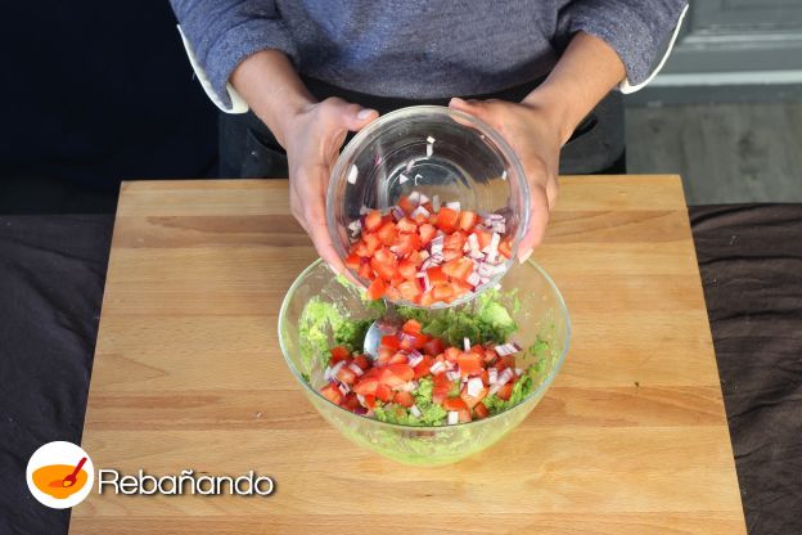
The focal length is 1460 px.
What does the small glass bowl near <427, 172> measure across? Answer in cm. Tell me briefly.
Around 14.9 centimetres across.
Compare the depth of the sweater cuff near <234, 57> and the large glass bowl near <423, 440>. Which is farther? Tell me briefly.
I think the sweater cuff.
Please, the length of the glass bowl rim near <404, 426>? Answer in cm. Tell me briefly.
20.4 centimetres, roughly.
Estimate the true distance between the sweater cuff near <234, 57> and the glass bowl rim near <404, 426>. Answer in cm. Tell me briefly.
Estimated: 39.9 centimetres.
Longest side of the large glass bowl near <423, 440> — how long? Answer in cm. Tell me briefly.
Around 21.4 centimetres, longest side.
depth from camera for the small glass bowl near <427, 172>
Answer in cm. Tell me briefly.
I'd say 114.6 centimetres.
